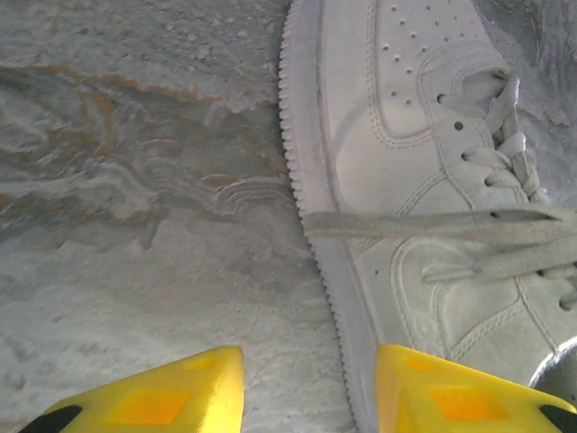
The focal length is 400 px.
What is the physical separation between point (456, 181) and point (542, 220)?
0.04 meters

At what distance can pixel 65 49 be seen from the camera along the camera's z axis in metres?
0.15

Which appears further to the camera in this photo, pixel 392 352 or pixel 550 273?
pixel 550 273

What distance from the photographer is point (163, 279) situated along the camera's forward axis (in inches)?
6.57

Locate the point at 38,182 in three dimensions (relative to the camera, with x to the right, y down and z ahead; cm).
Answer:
(-9.0, -1.2, 14.6)

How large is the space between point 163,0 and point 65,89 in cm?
5.5

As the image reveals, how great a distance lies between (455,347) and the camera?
0.15 meters

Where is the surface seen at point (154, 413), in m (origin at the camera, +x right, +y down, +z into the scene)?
(-0.025, 0.037, 0.074)

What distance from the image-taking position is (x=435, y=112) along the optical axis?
15.6 cm

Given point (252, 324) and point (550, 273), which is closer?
point (550, 273)

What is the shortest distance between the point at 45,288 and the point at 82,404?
0.10 meters

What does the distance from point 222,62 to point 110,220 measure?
0.276 feet

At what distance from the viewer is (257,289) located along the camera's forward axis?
188 millimetres

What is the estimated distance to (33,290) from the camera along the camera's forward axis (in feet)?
0.47

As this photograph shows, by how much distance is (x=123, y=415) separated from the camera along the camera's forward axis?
0.07 meters

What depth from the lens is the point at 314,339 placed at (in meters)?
0.20

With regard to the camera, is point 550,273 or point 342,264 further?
point 342,264

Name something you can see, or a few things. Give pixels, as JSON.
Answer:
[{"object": "flat lace", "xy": [451, 228]}]
